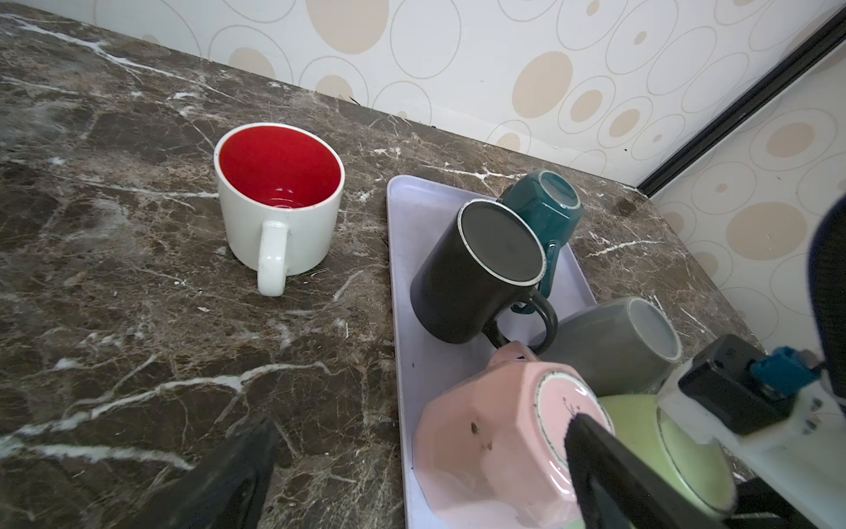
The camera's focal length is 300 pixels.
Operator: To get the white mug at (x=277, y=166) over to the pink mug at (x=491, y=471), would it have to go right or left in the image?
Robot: right
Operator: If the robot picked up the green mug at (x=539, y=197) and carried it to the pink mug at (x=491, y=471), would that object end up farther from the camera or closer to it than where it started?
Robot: closer
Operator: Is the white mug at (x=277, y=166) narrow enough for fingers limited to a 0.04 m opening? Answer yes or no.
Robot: no
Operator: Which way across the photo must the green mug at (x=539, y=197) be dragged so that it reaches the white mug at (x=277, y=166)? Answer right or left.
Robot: left
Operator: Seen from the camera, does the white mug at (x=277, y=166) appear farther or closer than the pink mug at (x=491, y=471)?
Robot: farther
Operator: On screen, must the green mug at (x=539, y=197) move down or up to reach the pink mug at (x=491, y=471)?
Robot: down
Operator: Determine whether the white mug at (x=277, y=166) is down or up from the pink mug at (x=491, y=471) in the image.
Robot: up
